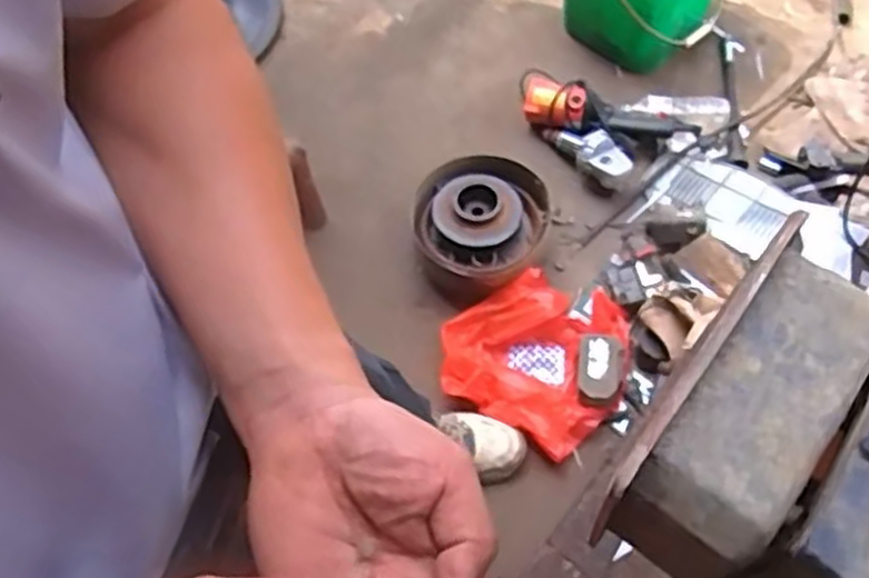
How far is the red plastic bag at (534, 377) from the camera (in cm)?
141.0
